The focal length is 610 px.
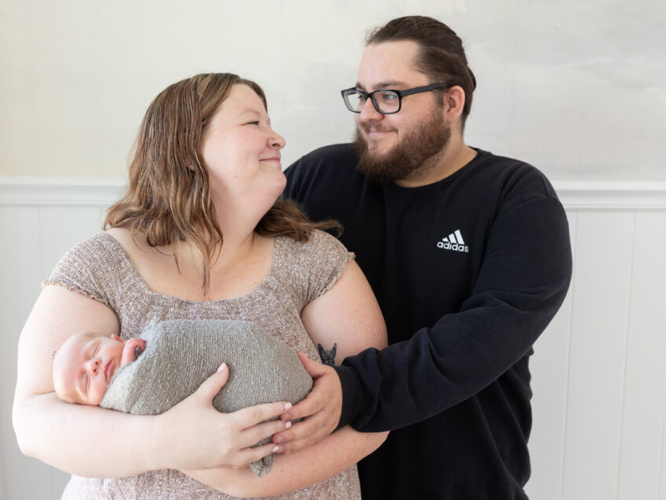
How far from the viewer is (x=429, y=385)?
1.39 m

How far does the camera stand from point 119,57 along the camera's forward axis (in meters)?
2.08

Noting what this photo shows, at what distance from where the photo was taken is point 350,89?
1.87 m

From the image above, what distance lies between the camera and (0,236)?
213cm

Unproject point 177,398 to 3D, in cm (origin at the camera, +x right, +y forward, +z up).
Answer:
(-29, 113, -28)

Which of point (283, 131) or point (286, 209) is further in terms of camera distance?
point (283, 131)

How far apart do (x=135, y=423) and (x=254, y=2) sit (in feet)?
4.97

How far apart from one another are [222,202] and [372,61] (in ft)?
2.23

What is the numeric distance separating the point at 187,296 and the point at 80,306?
0.75 ft

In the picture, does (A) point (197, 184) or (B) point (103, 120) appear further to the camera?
(B) point (103, 120)

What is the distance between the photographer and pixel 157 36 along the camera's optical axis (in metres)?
2.08

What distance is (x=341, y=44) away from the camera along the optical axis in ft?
6.93

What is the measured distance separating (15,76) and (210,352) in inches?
58.8

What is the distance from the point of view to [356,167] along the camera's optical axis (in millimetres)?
1919

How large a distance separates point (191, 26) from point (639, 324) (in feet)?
6.15

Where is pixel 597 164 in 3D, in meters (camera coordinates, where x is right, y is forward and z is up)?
(0.92, 2.18, 0.30)

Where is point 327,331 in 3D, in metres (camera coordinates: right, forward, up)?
(-0.01, 1.48, -0.20)

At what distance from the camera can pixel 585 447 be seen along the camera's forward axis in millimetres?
2277

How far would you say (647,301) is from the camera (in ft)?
7.23

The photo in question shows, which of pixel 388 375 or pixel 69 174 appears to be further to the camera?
pixel 69 174

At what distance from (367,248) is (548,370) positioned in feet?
3.01
